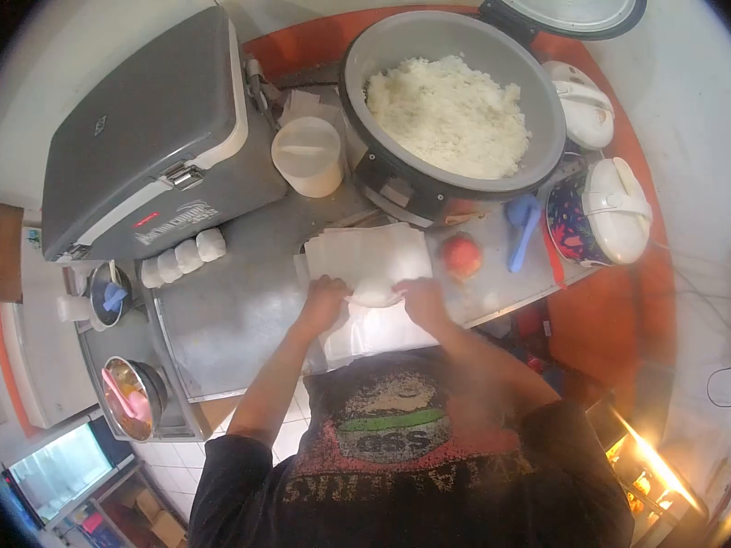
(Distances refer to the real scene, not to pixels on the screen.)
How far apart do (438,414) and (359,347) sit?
0.343m

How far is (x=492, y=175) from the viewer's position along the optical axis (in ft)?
1.407

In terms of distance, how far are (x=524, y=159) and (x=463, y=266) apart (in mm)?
275

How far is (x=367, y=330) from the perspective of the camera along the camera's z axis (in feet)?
2.054

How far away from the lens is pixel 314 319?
1.716ft

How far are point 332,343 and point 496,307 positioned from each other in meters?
0.408

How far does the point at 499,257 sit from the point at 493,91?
0.399 metres

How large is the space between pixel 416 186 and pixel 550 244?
54.5cm

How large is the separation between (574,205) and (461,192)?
39.8 centimetres

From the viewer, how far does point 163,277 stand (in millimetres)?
610

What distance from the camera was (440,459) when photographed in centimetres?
21.5

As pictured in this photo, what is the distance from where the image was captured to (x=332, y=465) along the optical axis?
0.226 metres

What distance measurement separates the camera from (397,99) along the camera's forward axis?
17.98 inches

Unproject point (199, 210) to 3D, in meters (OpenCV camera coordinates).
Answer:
(-0.318, -0.122, 0.458)

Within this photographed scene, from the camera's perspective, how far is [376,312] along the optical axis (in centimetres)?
62.6

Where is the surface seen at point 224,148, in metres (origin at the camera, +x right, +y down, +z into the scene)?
(-0.183, -0.161, 0.302)

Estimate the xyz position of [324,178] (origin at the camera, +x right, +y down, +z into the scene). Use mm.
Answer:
(-82, -190, 533)

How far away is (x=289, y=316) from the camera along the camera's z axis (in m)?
0.639
